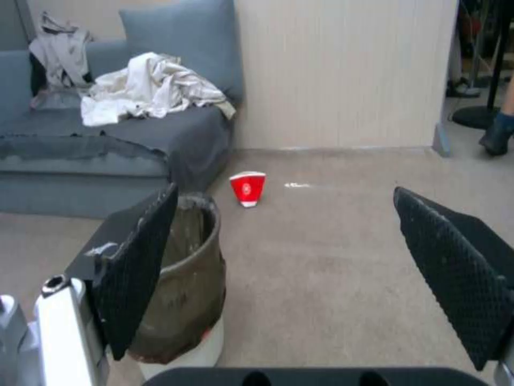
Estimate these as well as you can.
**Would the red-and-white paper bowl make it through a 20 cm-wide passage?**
yes

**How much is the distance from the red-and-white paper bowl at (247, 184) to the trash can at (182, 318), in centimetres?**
approx. 67.5 cm

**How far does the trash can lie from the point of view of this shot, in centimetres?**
approx. 47.3 cm

